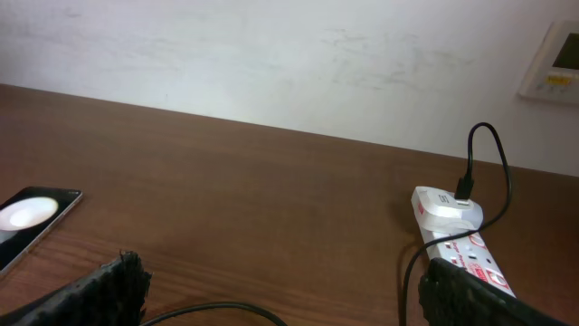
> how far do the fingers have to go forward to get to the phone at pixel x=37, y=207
213 mm
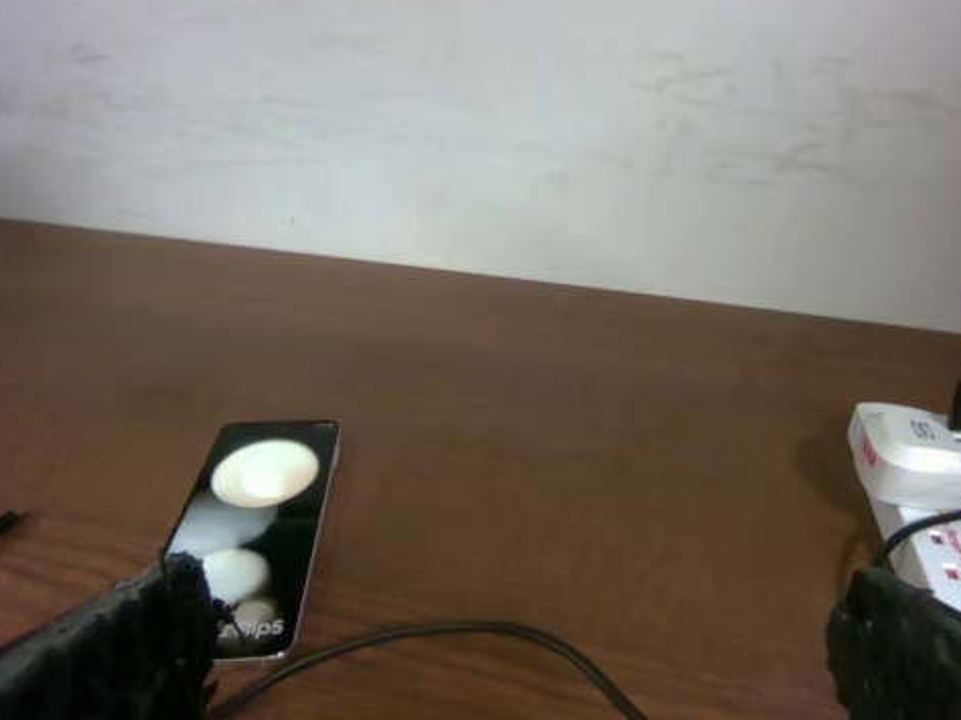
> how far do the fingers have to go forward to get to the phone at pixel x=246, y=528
192 mm
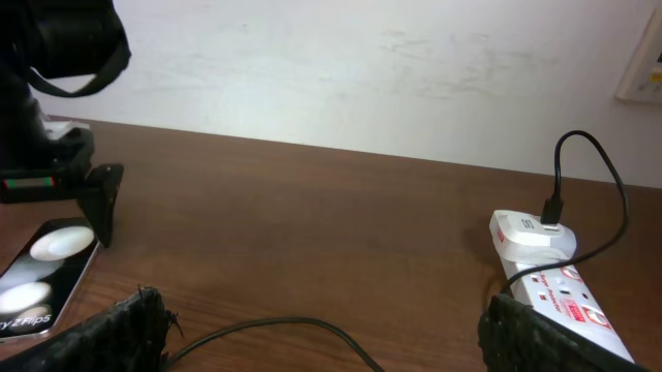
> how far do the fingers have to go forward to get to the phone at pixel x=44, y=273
186 mm
